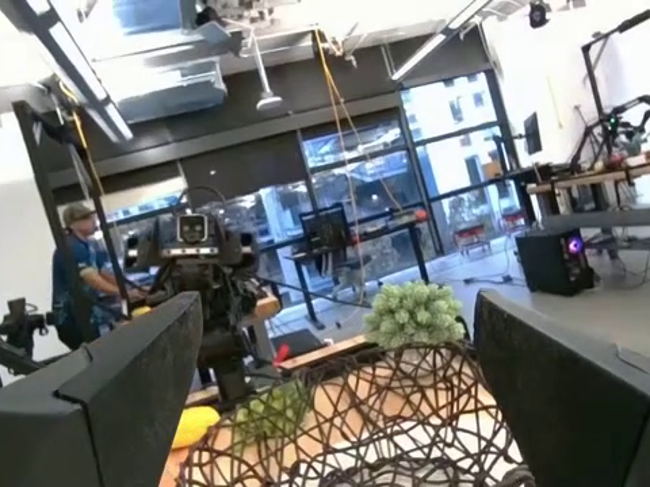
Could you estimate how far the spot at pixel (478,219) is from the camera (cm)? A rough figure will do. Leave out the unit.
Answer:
485
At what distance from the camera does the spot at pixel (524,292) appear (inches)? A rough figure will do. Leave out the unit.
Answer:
139
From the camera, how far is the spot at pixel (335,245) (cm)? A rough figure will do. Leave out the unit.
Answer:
437
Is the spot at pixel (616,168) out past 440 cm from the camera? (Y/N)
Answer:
N.
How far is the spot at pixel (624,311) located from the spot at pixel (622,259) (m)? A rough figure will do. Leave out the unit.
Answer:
1.04
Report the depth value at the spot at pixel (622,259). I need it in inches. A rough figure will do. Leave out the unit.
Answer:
140
